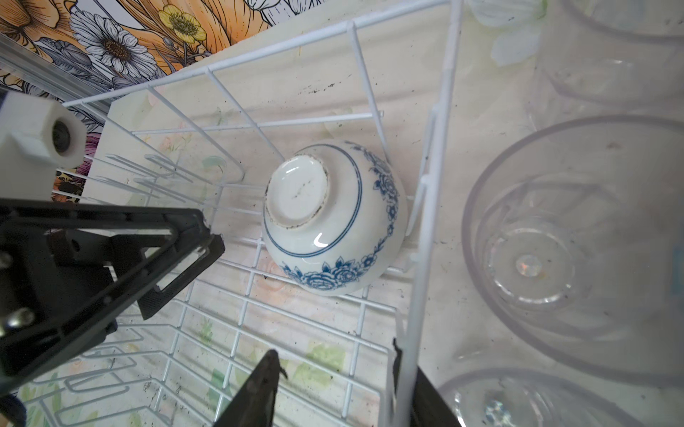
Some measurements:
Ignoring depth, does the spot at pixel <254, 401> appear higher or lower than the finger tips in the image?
In the image, the spot at pixel <254, 401> appears lower than the finger tips.
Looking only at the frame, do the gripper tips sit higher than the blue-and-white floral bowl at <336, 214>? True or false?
False.
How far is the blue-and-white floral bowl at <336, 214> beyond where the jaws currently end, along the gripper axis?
Roughly 6.3 centimetres ahead of the tips.
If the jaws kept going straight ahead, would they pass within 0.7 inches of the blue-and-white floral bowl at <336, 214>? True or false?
false
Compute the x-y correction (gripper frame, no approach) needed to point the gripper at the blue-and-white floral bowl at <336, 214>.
The gripper should go 0.2 centimetres to the right and 3.2 centimetres up.
